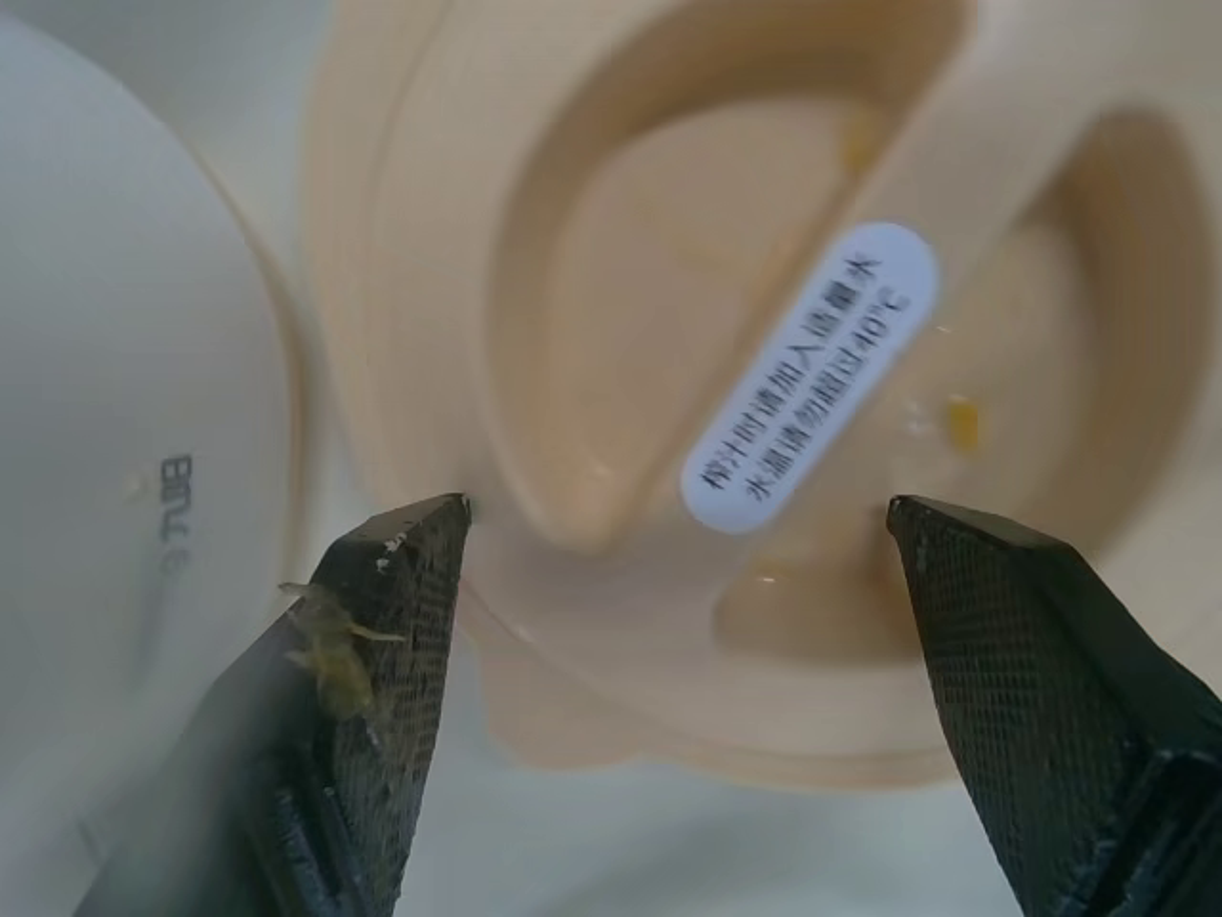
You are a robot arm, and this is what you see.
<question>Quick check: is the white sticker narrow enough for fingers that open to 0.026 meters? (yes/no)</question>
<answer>yes</answer>
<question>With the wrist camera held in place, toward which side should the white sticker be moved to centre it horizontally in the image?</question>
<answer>left</answer>
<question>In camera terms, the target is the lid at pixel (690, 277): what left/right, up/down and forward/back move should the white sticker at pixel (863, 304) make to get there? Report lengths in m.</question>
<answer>0.017 to the left, then 0.007 up, then 0.016 forward</answer>
